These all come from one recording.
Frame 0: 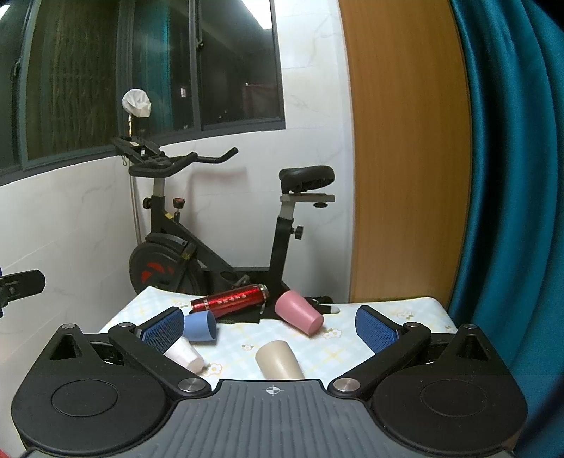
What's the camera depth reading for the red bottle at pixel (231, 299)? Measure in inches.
24.8
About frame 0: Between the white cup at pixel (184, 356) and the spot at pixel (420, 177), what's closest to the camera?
white cup at pixel (184, 356)
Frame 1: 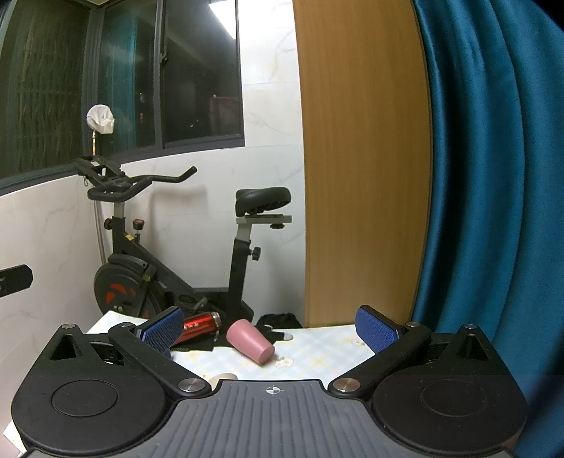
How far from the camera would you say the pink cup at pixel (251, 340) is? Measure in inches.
21.8
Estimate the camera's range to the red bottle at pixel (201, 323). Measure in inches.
24.4
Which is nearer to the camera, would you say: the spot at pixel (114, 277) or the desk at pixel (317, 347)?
desk at pixel (317, 347)
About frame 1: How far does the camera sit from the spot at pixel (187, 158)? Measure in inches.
45.5
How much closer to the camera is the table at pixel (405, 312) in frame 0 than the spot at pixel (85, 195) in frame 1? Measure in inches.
21.3
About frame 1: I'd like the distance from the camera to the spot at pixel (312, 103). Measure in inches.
19.9
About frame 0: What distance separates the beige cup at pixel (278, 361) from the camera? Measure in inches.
16.7
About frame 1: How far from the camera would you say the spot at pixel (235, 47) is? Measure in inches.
40.9
